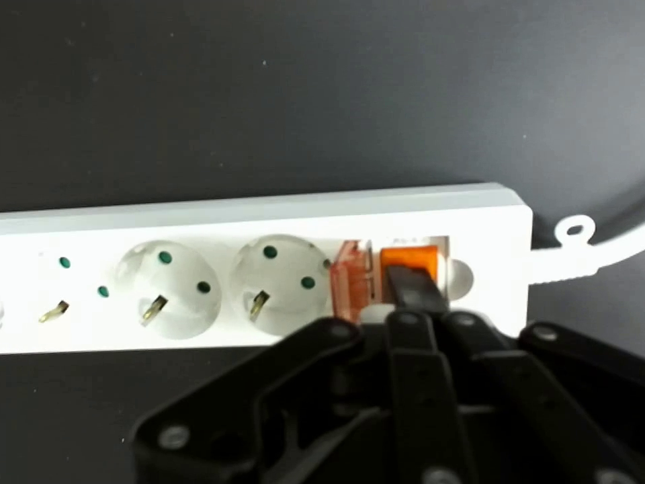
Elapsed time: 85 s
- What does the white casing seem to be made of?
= Plastic
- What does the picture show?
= A black robot gripper is reaching toward the orange switch of a white power strip on a dark surface.
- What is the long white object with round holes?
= A power strip
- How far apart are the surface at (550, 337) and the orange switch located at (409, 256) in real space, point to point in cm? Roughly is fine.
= 6
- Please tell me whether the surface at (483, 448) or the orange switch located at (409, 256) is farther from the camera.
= orange switch located at (409, 256)
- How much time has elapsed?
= 85 seconds
